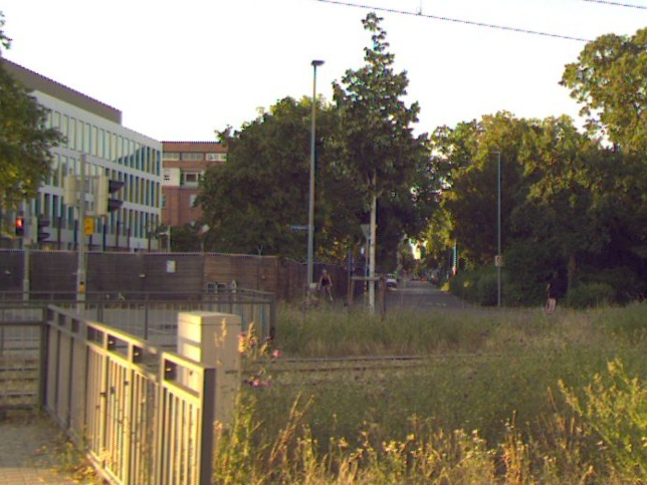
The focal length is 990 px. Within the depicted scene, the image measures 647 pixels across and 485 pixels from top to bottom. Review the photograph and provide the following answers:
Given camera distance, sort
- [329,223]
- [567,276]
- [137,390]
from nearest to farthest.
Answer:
[137,390] → [567,276] → [329,223]

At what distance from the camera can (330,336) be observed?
57.7ft

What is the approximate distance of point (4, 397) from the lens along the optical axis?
1055 centimetres

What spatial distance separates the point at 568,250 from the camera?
5434 centimetres

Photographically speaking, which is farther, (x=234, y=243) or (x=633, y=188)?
(x=633, y=188)

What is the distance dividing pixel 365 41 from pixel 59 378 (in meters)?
14.1

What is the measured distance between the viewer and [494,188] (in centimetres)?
5687

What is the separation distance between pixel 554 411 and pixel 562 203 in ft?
182

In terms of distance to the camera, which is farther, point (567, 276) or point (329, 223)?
point (329, 223)

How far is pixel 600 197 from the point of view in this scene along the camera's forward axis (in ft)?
164

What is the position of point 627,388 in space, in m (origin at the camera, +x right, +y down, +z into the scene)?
(1.96, 0.90, 6.19)

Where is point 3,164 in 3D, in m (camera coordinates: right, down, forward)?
(-21.11, -5.05, 68.72)

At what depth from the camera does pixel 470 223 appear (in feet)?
230

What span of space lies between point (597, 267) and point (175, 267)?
24.8 metres

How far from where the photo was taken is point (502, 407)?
23.1ft

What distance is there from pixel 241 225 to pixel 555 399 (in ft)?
118

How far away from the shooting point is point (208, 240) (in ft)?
145

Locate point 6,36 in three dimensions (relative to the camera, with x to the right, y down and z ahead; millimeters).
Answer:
(-19044, -12057, 62600)

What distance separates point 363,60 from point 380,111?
136cm

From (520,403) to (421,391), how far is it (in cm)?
103

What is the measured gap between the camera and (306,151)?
42.3m

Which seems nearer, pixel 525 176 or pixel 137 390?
pixel 137 390

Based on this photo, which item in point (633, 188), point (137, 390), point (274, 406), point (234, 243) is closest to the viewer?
point (137, 390)
